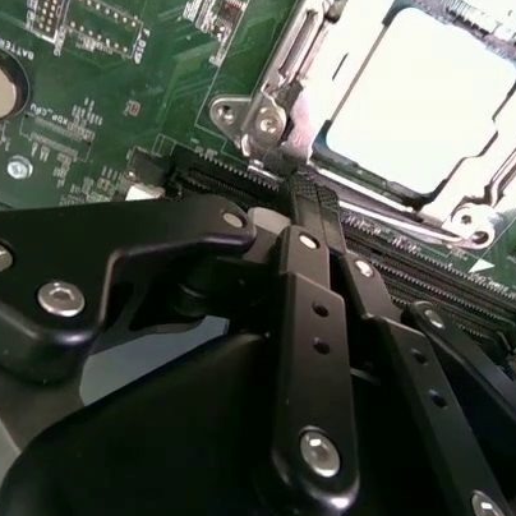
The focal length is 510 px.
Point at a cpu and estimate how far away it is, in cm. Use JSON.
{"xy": [422, 84], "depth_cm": 13.6}
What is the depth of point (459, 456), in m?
0.071
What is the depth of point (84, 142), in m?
0.157
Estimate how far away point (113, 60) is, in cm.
14.4
